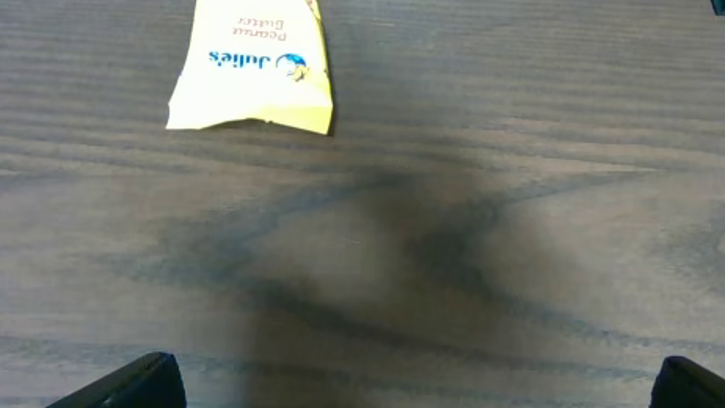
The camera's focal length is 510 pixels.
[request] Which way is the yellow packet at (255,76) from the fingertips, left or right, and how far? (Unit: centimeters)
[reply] left by 6.4 centimeters
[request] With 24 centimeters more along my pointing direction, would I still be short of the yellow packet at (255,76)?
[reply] no
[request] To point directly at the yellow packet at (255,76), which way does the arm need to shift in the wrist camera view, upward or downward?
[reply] up
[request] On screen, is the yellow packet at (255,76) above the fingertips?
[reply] yes
